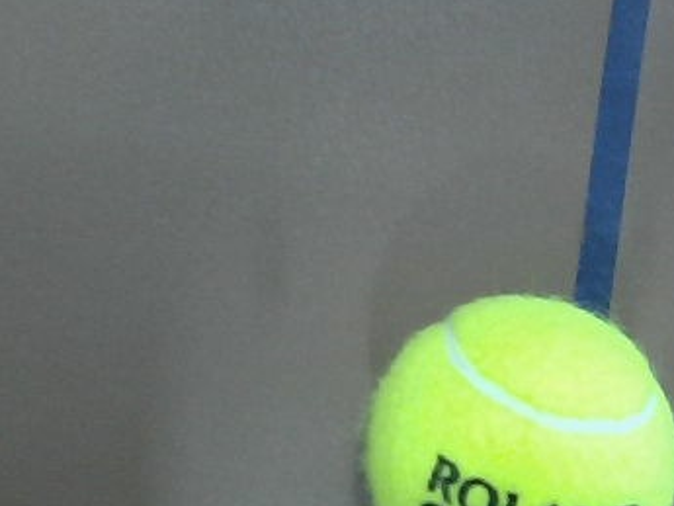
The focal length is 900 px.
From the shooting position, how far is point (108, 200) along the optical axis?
0.760ft

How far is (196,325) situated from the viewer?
234mm

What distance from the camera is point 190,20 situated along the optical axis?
228 mm

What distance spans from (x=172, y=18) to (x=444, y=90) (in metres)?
0.071

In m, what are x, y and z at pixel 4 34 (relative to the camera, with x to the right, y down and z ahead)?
(-0.081, -0.054, 0.228)

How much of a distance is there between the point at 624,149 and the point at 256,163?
9.6 cm

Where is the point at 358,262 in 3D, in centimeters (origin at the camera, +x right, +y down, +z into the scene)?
(0.6, 0.2, 23.3)

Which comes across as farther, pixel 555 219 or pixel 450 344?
pixel 555 219

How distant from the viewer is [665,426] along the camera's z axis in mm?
185

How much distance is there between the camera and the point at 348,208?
232 mm

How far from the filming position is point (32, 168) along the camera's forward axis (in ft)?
0.758

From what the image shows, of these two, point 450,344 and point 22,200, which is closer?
point 450,344

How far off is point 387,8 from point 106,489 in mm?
141

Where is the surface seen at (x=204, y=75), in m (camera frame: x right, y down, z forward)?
(-0.033, -0.045, 0.229)

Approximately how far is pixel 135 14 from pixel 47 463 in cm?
11.4

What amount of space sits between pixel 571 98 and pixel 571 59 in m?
0.010

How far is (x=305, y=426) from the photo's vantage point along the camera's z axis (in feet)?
0.776

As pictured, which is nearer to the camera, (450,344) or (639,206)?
(450,344)

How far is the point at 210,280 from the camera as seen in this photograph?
233mm

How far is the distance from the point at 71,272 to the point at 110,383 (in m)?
0.030

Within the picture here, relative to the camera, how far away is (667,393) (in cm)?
23.6
